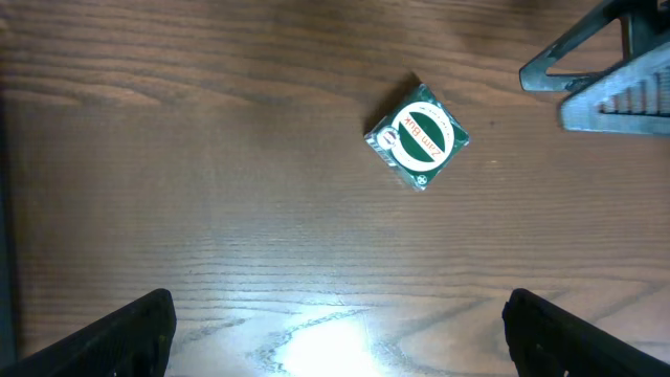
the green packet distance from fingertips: 20.6cm
